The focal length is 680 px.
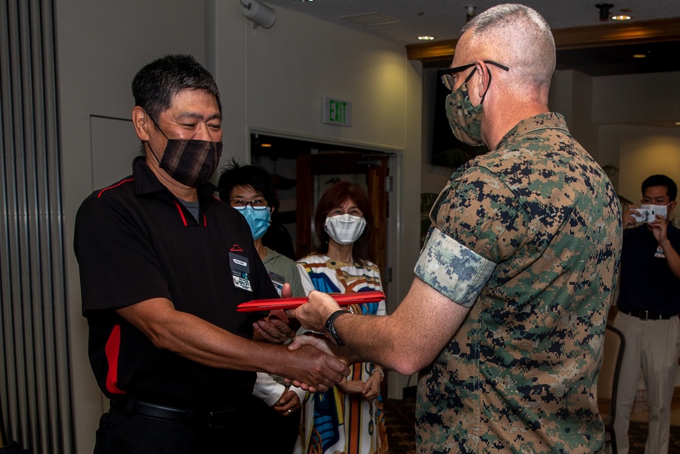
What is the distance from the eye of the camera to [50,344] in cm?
414

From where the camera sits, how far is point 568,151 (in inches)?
56.5

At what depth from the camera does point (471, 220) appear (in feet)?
4.21

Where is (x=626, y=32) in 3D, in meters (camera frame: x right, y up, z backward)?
(2.40, 1.63, -5.65)

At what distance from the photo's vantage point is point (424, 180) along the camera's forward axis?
25.1 ft

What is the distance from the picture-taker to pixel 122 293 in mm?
1687

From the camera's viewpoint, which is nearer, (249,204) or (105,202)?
(105,202)

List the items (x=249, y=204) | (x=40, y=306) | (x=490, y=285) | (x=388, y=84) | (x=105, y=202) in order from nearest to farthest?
(x=490, y=285) → (x=105, y=202) → (x=249, y=204) → (x=40, y=306) → (x=388, y=84)

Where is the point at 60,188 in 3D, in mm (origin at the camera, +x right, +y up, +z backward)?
(-1648, 228, -4010)

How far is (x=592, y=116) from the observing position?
1020 centimetres

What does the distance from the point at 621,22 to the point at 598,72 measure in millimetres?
4472

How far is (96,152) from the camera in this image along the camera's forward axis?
13.5ft

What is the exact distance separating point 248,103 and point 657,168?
845cm

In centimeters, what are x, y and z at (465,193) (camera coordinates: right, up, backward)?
(24, 6, -131)

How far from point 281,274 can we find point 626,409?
2.44 meters

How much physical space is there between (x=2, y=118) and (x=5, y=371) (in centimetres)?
163

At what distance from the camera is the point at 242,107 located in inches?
193

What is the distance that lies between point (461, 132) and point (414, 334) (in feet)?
1.82

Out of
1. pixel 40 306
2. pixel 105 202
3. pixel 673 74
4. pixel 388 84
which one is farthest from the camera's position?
pixel 673 74

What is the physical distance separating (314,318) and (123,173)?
3008 mm

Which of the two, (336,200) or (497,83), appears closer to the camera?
(497,83)

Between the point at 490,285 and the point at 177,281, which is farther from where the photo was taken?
the point at 177,281

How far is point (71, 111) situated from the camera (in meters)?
3.97
